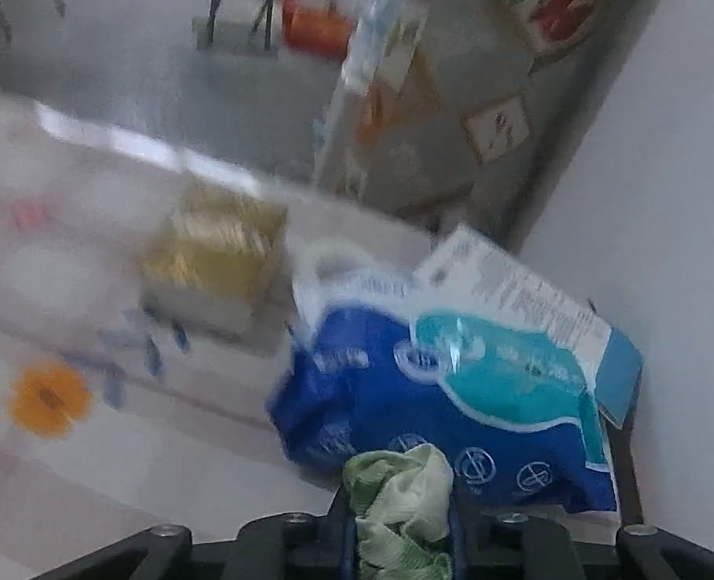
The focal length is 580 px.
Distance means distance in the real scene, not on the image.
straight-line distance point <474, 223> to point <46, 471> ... 20.1 in.
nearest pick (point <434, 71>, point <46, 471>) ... Point <46, 471>.
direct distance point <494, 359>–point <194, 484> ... 4.7 in.
